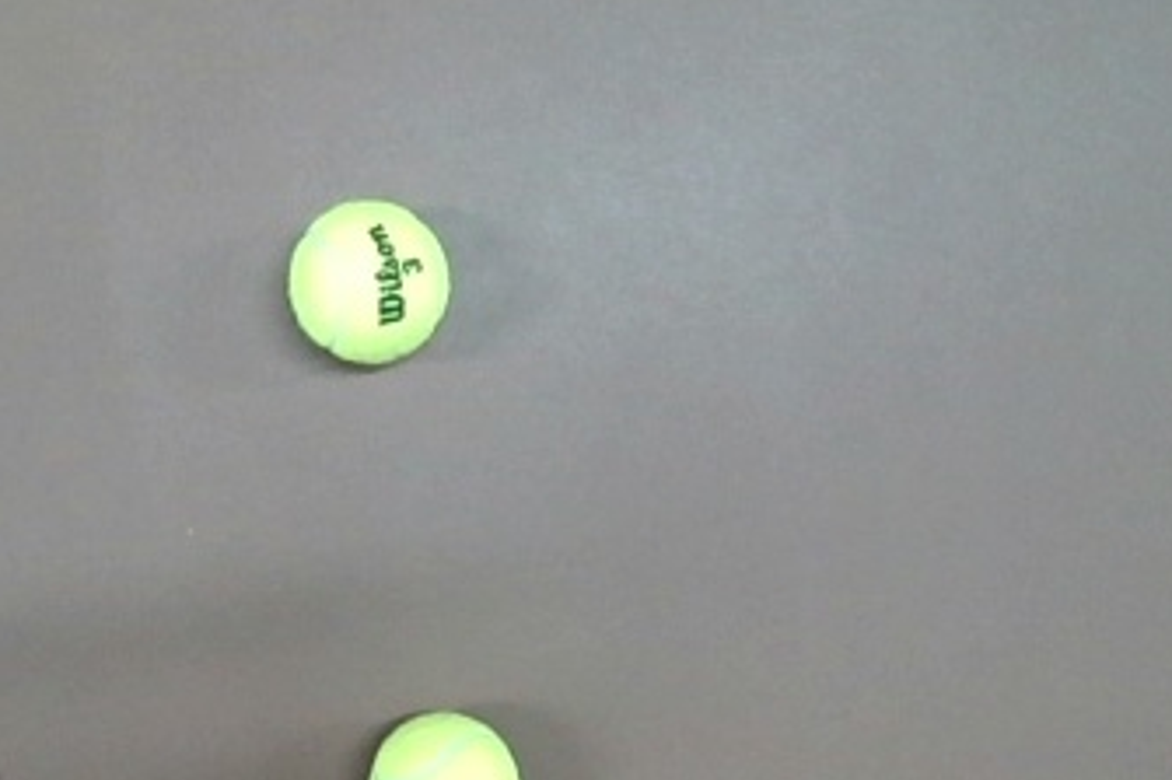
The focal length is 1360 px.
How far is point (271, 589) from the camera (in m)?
0.632
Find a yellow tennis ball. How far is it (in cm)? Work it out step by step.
Location: (372, 285)
Opposite edges: (288, 281), (449, 281)
Size in the image = 449 - 288 = 161 px
True size: about 6.7 cm
Distance from the camera = focal length * true size / size in the image = 1360 * 6.7 / 161 = 56.6 cm
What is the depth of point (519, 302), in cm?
61.2
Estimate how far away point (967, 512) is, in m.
0.631
